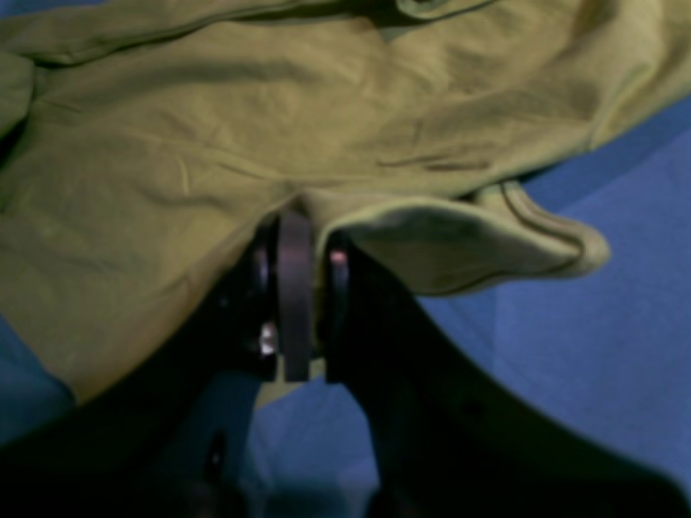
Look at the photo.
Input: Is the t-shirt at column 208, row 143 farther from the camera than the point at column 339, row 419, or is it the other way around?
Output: t-shirt at column 208, row 143
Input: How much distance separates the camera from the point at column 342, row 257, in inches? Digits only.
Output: 3.6
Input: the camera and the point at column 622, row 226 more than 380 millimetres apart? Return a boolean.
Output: false
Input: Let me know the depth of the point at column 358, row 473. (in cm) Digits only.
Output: 18.7
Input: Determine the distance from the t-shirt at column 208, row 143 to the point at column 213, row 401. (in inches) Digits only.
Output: 7.8
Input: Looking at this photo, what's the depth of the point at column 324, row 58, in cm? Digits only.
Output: 23.6
